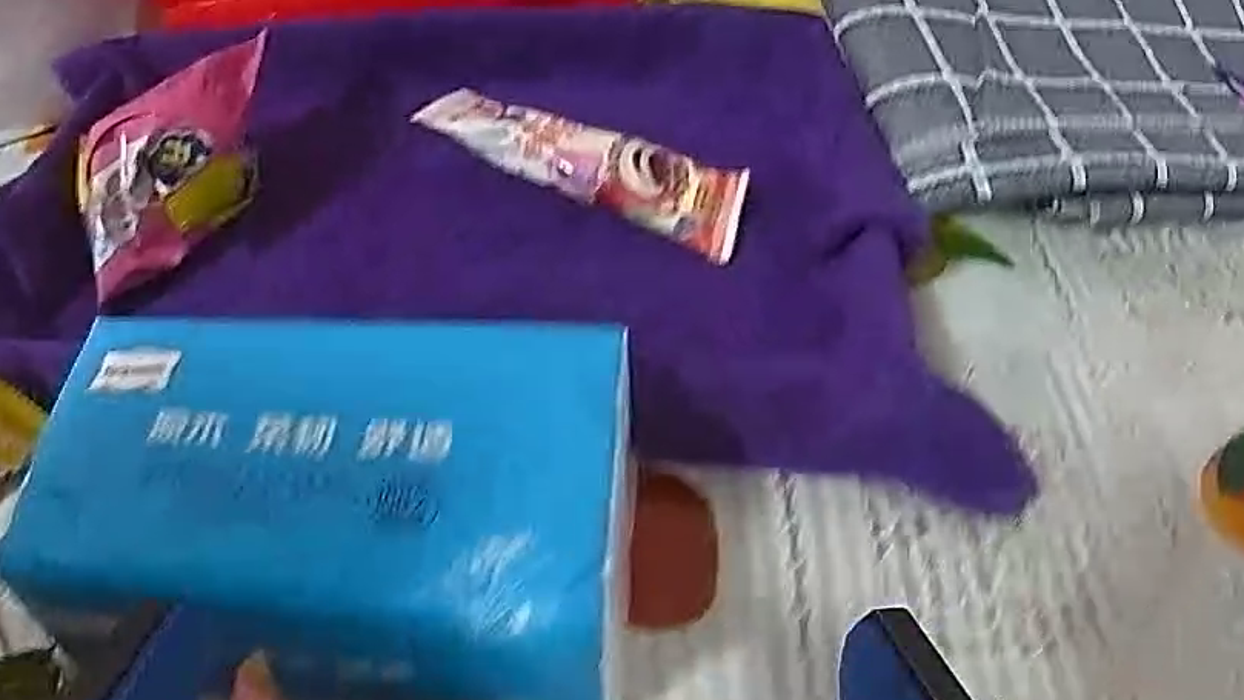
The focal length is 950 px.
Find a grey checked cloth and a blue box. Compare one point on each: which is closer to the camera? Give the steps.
Grey checked cloth: pixel (1078, 14), depth: about 36.0 cm
Blue box: pixel (394, 500), depth: about 20.8 cm
Comparison: 20.8 < 36.0
Closer to the camera: blue box
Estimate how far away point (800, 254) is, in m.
0.321
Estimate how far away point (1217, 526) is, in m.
0.237
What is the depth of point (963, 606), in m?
0.237
